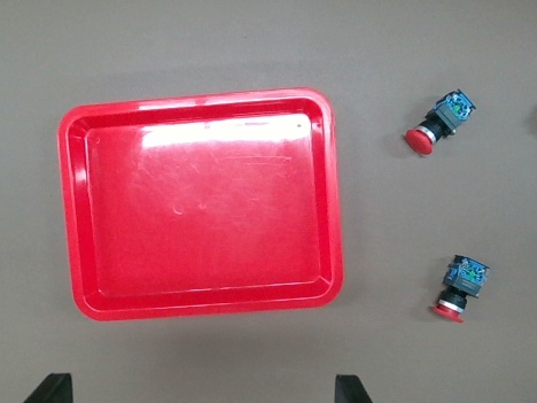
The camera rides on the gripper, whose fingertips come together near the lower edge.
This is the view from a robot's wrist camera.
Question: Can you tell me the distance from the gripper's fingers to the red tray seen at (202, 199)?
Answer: roughly 407 mm

